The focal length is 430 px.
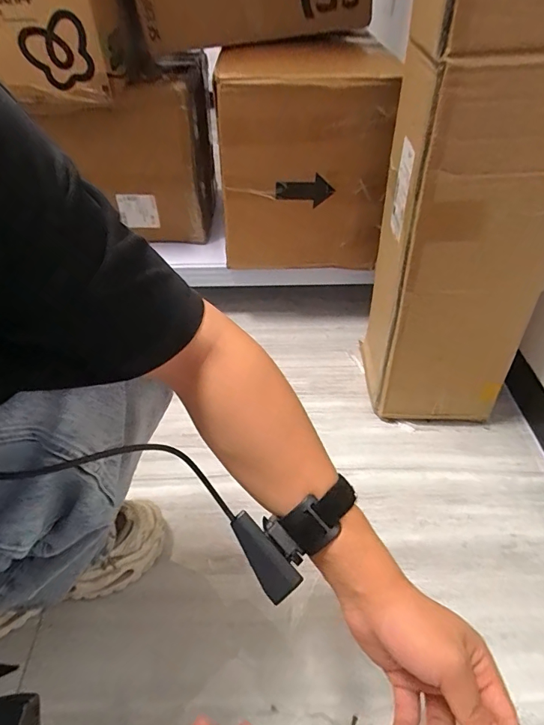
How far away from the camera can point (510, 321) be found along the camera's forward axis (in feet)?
2.17

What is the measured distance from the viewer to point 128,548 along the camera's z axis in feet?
1.88

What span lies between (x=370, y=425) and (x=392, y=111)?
0.52m

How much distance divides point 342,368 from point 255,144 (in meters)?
0.46

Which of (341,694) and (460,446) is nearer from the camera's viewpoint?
(341,694)

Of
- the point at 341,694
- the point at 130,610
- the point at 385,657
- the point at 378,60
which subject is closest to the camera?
the point at 385,657

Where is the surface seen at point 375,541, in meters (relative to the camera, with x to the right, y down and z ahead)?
(0.075, 0.131, 0.317)

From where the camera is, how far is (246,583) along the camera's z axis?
1.965 ft

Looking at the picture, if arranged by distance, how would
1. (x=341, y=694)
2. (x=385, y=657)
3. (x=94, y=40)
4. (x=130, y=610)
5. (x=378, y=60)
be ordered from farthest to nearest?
(x=378, y=60) > (x=94, y=40) > (x=130, y=610) > (x=341, y=694) > (x=385, y=657)

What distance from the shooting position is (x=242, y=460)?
338mm

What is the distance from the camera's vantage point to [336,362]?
92.2 cm

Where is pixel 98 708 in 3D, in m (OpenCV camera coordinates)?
(-0.203, 0.405, 0.508)

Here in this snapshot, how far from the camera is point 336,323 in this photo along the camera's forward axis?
100.7 centimetres

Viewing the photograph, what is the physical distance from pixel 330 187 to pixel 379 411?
1.336 ft

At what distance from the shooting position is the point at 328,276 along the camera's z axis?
0.92m

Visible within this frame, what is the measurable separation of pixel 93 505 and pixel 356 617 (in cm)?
21.6

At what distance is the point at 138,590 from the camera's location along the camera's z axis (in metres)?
0.60

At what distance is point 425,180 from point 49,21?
1.919 feet

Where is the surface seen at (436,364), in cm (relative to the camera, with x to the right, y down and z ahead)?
(27.2, 0.3, 71.8)

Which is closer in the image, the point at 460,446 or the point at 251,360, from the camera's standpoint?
the point at 251,360

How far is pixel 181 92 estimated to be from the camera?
30.46 inches

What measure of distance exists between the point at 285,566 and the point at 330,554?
0.119 ft

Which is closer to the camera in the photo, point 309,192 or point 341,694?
point 341,694
